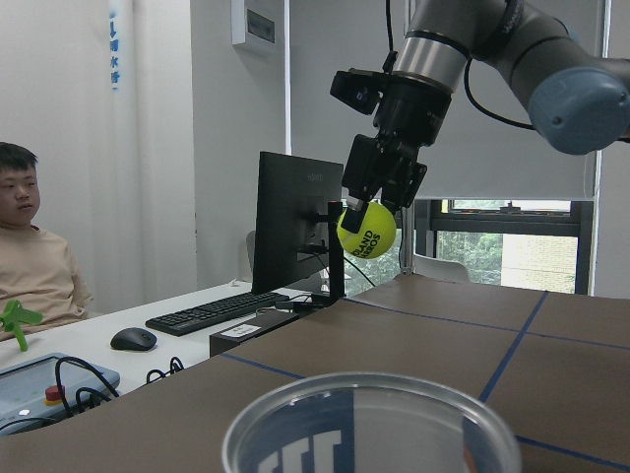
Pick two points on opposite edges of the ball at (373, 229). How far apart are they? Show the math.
Physical span ≈ 6.4 cm
Edges: (340, 242), (394, 222)
Span in the image = √((394 - 340)² + (242 - 222)²) = 58 px
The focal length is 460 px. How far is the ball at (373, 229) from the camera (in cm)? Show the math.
Depth = focal length · physical span / span in the image = 460 · 6.4 / 58 = 50.8 cm
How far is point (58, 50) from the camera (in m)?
2.150
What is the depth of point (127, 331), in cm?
106.8
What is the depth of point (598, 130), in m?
0.398
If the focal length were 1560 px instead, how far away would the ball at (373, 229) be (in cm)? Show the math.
Depth = focal length · physical span / span in the image = 1560 · 6.4 / 58 = 172.1 cm
